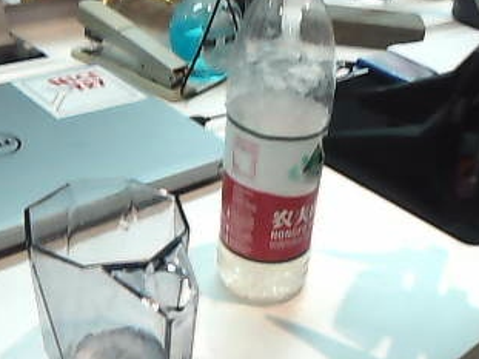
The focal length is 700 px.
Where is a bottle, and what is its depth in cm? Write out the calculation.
Location: (282, 63)
Edge pixels: (228, 112), (326, 125)
Apparent size = sqrt((326 - 228)^2 + (125 - 112)^2) = 99 px
Physical size ≈ 5.6 cm
Depth = focal length * physical size / apparent size = 700 * 5.6 / 99 = 39.6 cm
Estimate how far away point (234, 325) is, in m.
0.443
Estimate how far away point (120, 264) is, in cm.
32.2
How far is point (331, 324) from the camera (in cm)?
45.4
